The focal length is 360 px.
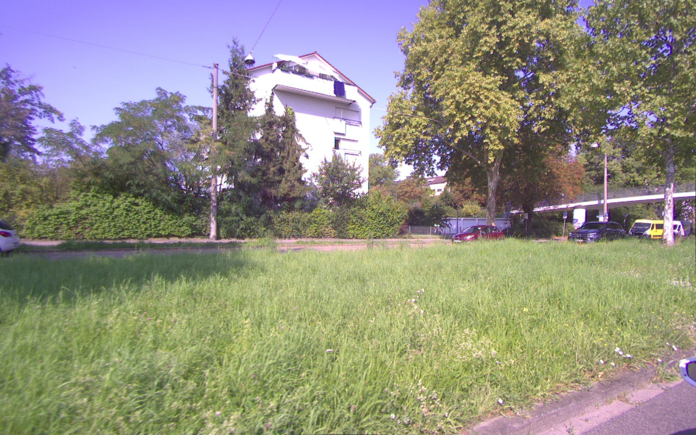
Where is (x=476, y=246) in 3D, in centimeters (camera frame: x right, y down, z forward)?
(383, 78, 1090)

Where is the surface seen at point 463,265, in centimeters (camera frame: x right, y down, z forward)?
(234, 92, 743)

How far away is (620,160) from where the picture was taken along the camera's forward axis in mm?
61636

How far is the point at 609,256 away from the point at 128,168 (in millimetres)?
24977

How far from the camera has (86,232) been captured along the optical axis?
20387 mm

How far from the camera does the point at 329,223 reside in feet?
92.6

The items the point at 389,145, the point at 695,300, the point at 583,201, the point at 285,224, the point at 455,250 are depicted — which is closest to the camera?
the point at 695,300

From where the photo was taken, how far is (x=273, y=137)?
85.2 feet

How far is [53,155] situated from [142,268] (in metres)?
19.0

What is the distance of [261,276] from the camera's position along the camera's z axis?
6.14 metres

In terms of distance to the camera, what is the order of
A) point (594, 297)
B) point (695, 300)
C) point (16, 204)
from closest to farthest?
point (594, 297), point (695, 300), point (16, 204)

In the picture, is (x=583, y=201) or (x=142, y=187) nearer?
(x=142, y=187)

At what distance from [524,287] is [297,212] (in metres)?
22.4

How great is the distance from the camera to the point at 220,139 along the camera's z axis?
977 inches

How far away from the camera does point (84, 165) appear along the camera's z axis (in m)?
20.6

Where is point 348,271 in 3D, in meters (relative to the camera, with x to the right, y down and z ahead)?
(-0.04, 0.90, 6.51)

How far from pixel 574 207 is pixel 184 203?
4863cm

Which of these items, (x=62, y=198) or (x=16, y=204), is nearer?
(x=16, y=204)

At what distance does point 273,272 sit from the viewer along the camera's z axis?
22.1 ft

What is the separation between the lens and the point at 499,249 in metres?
9.61

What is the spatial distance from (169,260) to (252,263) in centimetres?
166

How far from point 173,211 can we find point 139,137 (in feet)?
16.2
